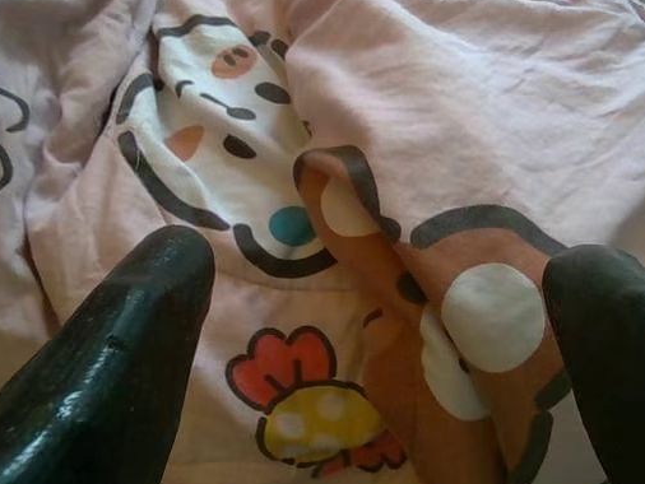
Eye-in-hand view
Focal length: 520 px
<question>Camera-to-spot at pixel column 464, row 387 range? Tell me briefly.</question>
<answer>Maybe 203 mm.</answer>
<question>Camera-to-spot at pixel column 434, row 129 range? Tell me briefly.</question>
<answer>Maybe 220 mm.</answer>
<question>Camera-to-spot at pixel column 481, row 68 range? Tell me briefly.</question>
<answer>Maybe 250 mm.</answer>
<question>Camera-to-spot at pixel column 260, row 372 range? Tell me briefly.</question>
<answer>Maybe 256 mm.</answer>
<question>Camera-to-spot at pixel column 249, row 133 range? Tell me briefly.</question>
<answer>Maybe 299 mm.</answer>
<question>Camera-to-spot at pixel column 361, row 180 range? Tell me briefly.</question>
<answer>Maybe 216 mm.</answer>
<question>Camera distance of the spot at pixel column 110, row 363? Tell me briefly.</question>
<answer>About 62 mm.</answer>
